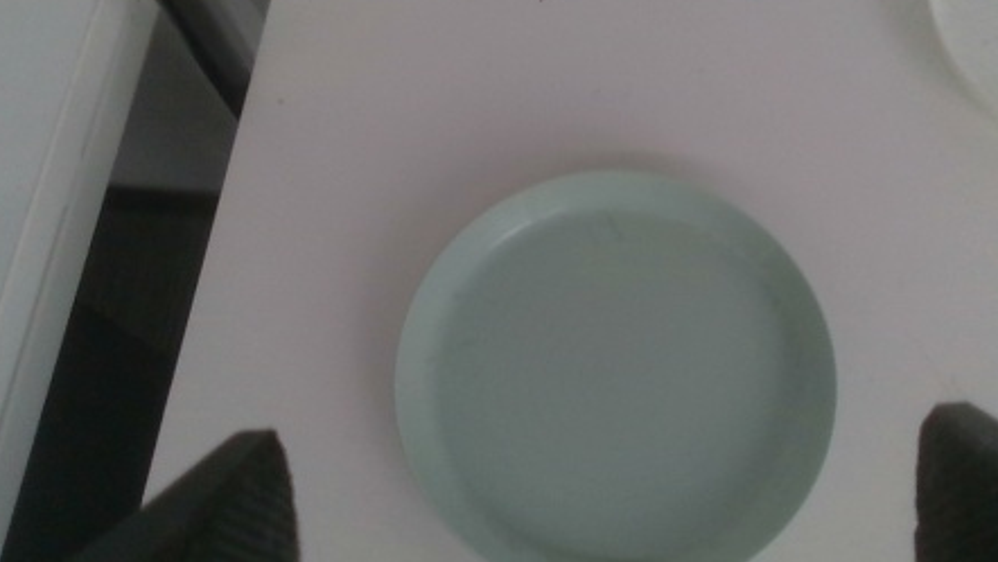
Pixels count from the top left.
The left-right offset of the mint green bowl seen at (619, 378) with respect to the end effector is thirteen millimetres right.
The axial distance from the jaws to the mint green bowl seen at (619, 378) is two hundred ninety-three millimetres.
